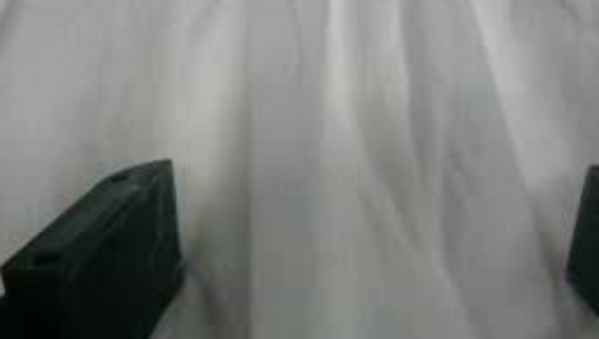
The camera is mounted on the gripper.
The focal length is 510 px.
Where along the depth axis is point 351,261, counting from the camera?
That's 5.1 inches.
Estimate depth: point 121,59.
7.3 inches.
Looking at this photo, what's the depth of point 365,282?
The depth is 4.9 inches.
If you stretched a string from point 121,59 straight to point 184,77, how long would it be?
I get 1.0 inches.
